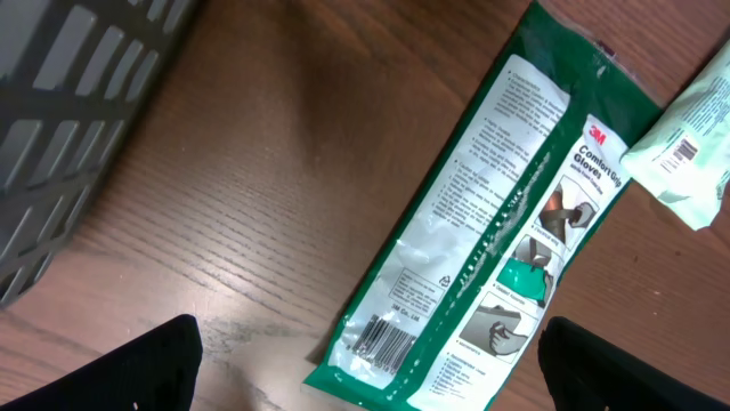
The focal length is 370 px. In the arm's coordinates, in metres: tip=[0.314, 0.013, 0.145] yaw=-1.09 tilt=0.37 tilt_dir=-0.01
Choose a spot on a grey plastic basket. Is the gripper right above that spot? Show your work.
Grey plastic basket: pixel (84, 47)
Where the gripper would land: (324, 225)
Error right in the picture ≈ -0.080 m
Error up in the picture ≈ 0.079 m
Picture right, in the arm's axes = (cos(yaw), sin(yaw)) = (cos(-1.09), sin(-1.09)) = (0.462, -0.887)
Picture up, in the arm's axes = (-sin(yaw), cos(yaw)) = (0.887, 0.462)
Move = error right * picture right + error up * picture up = -0.080 * (0.462, -0.887) + 0.079 * (0.887, 0.462) = (0.033, 0.107) m
Goal = tip + move = (0.314, 0.013) + (0.033, 0.107) = (0.347, 0.120) m
Distance to move = sqrt(0.033^2 + 0.107^2) = 0.112 m
Lined up (within 0.02 m)? 0.112 >= 0.02, so no
